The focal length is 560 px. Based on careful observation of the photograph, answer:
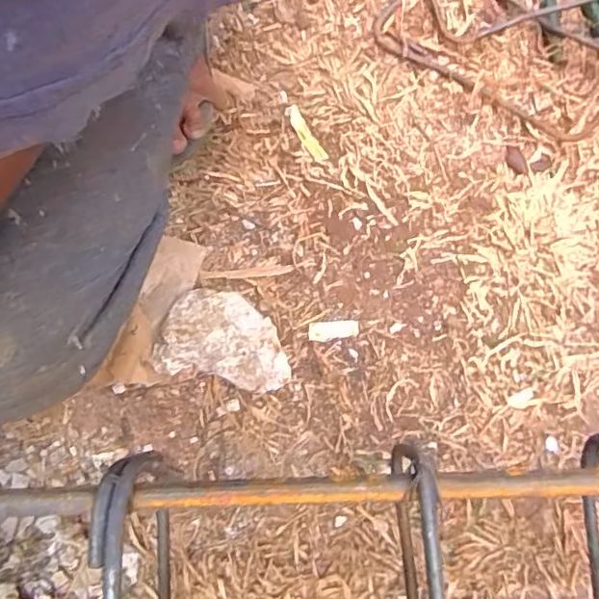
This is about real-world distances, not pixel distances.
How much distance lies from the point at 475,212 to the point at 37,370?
17.06 inches

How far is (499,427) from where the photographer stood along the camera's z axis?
0.50m

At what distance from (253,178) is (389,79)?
0.19 m

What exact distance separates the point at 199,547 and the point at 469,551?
224 mm

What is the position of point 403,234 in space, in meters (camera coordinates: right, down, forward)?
(0.100, -0.063, 0.539)

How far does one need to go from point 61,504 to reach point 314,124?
0.43 metres

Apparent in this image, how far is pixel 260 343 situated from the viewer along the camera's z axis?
18.07 inches

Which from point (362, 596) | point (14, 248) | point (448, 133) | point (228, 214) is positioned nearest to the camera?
point (14, 248)

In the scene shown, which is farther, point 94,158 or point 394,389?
point 394,389

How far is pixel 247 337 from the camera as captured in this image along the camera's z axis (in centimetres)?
45.7

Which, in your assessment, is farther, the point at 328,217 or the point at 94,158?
the point at 328,217

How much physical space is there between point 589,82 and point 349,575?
555mm

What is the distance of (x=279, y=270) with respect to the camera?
1.681 feet

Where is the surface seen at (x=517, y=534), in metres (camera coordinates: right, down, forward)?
(0.185, 0.200, 0.474)

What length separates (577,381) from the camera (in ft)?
1.70

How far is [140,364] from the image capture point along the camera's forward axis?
0.47 meters

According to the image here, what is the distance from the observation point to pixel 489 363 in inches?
20.34

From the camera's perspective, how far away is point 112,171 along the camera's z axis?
28.1 cm

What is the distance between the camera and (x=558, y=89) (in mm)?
602

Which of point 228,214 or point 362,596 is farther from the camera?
point 228,214

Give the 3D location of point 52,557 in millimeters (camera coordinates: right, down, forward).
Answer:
(-193, 201, 437)

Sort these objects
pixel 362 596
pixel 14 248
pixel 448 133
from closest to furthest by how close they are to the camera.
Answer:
pixel 14 248 < pixel 362 596 < pixel 448 133

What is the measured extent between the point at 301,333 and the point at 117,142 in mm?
266
